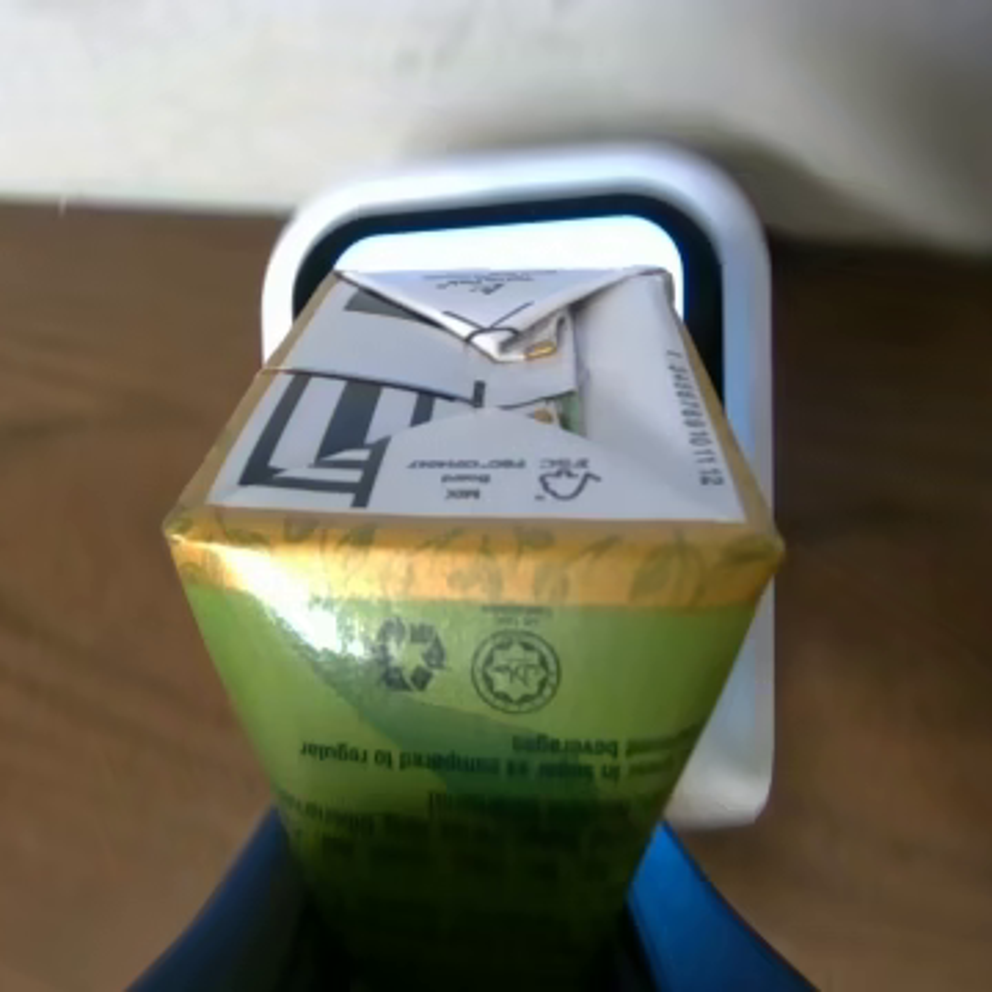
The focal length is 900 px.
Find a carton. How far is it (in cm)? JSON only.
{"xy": [480, 549], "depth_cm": 5.1}
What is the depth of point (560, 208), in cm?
14.6
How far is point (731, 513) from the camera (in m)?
0.053
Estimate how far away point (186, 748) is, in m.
0.231
